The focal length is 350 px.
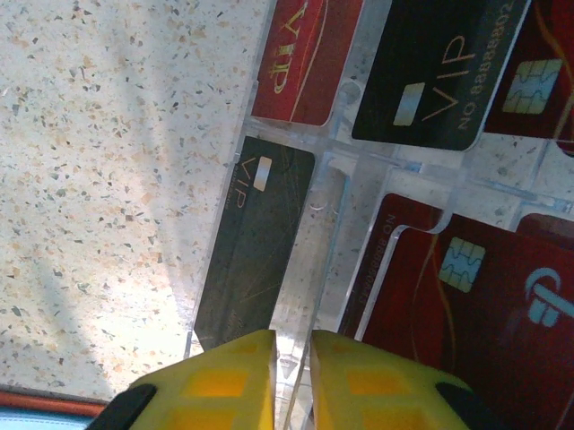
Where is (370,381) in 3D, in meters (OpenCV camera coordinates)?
(0.017, 0.034, 0.072)

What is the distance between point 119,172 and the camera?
14.3 centimetres

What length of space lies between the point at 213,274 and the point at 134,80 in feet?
0.268

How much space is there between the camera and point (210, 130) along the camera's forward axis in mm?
140

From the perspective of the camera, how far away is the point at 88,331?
15.6cm

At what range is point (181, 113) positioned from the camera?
0.455 feet

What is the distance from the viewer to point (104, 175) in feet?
0.468

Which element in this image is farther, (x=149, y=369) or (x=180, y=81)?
(x=149, y=369)

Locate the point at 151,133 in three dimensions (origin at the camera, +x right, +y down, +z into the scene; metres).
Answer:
(-0.055, -0.034, 0.140)

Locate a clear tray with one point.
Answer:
(327,170)

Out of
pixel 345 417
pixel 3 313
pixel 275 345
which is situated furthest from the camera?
pixel 3 313

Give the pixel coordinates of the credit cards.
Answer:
(430, 63)

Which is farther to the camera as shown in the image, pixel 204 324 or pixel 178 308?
pixel 178 308

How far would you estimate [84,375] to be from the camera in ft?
0.525

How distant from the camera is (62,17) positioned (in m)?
0.131

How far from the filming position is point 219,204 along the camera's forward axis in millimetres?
146

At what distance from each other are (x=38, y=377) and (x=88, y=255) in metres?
0.065

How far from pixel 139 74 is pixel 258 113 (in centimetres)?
5.3

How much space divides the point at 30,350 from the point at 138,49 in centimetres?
14.0
